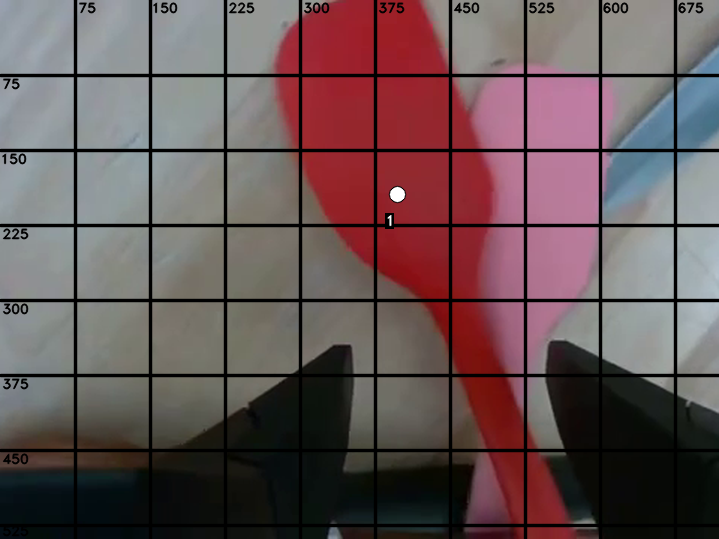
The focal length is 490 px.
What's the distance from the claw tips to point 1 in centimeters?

3.8 cm

